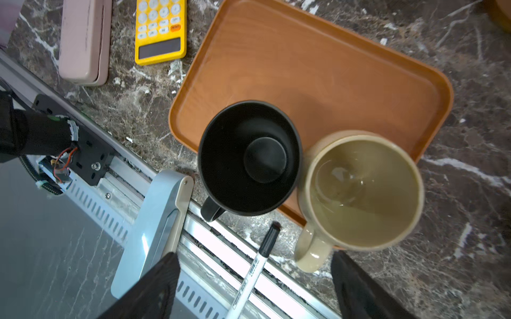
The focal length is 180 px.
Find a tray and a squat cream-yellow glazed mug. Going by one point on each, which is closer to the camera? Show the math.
Tray: pixel (275, 55), depth ≈ 24.5 cm
Squat cream-yellow glazed mug: pixel (361, 187), depth ≈ 20.4 cm
Comparison: 20.4 < 24.5
Closer to the camera: squat cream-yellow glazed mug
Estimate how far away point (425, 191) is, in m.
0.208
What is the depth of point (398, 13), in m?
0.218
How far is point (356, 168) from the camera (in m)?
0.208
